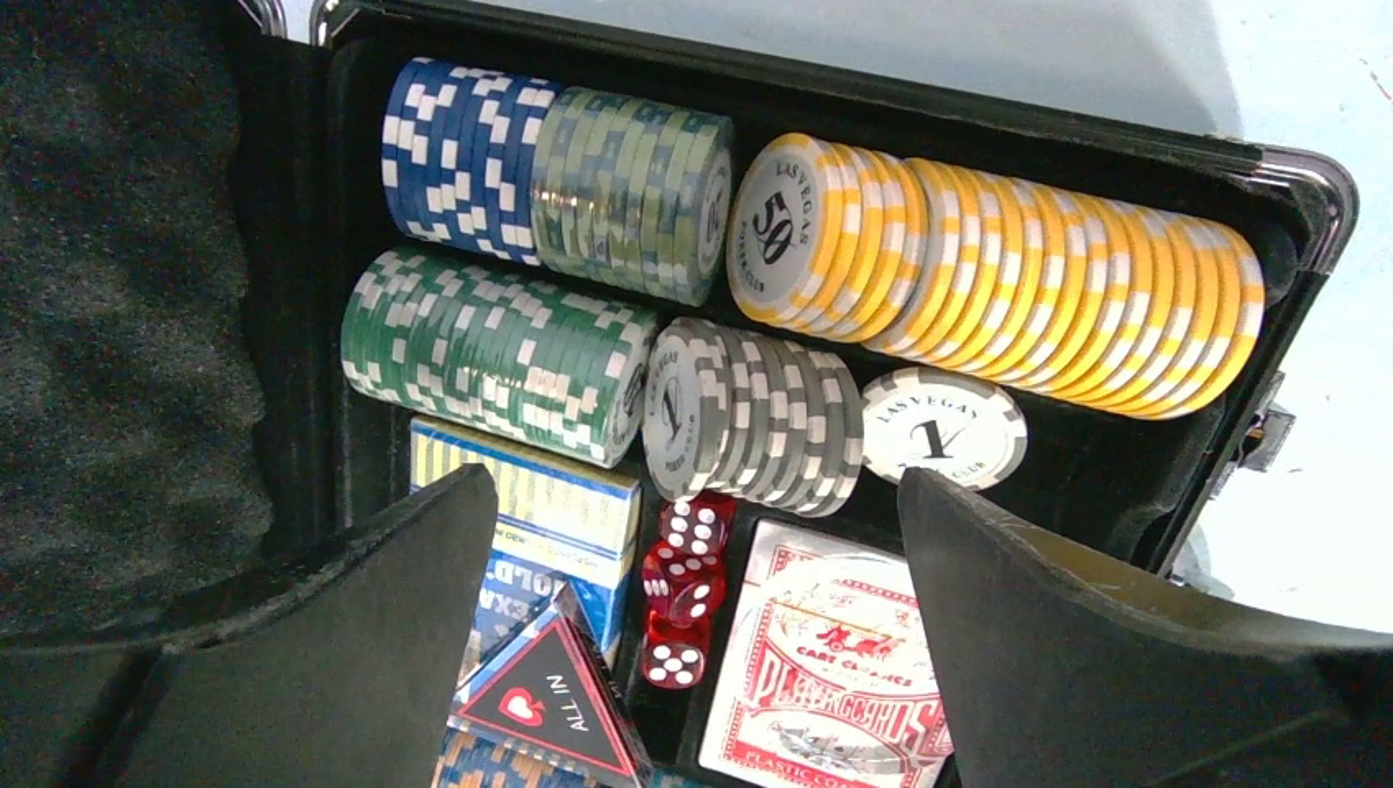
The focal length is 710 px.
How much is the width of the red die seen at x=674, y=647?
1.8 cm
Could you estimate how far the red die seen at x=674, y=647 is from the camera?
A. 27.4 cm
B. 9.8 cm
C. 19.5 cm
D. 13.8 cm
C
